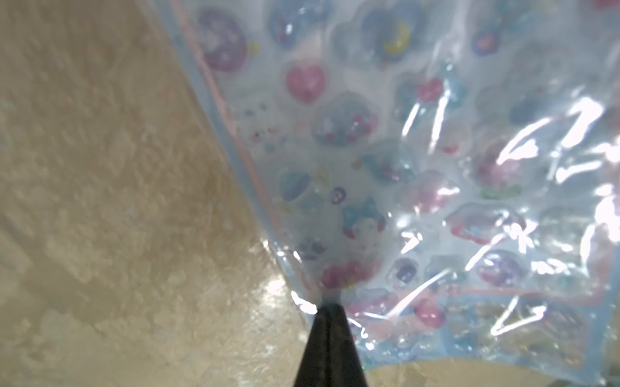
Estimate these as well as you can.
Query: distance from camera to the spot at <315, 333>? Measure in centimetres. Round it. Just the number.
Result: 8
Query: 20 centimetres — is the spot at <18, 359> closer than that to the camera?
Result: yes
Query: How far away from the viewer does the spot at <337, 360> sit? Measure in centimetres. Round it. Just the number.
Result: 7
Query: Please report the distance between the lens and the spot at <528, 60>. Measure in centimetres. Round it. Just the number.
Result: 6
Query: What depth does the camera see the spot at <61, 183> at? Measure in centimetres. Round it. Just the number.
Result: 8
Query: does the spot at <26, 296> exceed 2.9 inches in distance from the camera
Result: yes
